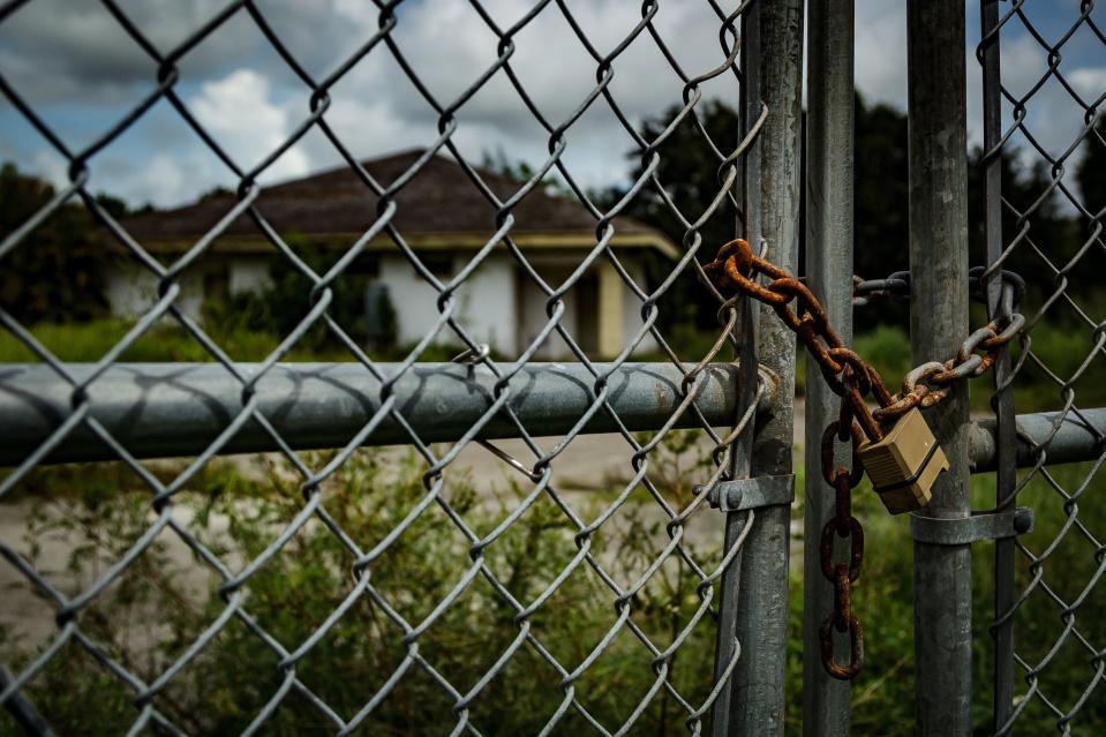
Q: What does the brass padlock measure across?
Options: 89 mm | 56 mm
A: 56 mm
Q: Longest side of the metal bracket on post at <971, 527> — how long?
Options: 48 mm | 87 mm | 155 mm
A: 87 mm
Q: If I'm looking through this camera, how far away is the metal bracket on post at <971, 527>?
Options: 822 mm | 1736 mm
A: 822 mm
